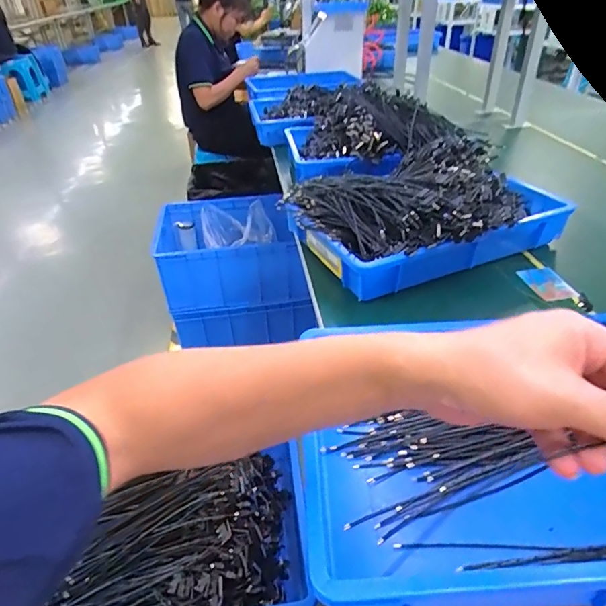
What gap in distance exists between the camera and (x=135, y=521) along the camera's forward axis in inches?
24.54

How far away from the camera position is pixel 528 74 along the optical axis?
4.520 feet

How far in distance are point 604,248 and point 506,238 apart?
22.59 inches

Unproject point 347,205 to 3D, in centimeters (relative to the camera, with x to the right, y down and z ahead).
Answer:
(7.7, -16.8, 78.2)

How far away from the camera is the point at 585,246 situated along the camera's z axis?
1.192 meters

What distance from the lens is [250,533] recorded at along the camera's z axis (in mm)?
561

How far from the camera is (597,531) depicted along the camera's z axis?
1.334 feet

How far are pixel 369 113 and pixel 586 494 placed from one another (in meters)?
0.906

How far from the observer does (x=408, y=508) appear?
0.432m

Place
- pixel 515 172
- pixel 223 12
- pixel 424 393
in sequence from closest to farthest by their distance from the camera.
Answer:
pixel 424 393 → pixel 515 172 → pixel 223 12

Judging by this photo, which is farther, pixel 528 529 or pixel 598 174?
pixel 598 174

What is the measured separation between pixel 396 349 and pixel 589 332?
0.104 m

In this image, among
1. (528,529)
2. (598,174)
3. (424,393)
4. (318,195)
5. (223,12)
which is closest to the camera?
(424,393)

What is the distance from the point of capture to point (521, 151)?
1.343m

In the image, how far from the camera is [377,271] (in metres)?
0.678

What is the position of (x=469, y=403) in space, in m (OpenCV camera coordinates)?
(0.098, 0.059, 0.266)

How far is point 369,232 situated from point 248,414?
20.46 inches

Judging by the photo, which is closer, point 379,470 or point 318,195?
point 379,470

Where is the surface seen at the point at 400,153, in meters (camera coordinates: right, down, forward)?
(0.220, -0.339, 1.031)

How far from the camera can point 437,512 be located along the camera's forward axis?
0.427m

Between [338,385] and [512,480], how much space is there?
280 mm

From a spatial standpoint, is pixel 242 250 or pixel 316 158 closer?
pixel 316 158

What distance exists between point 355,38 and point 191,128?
2.934 feet
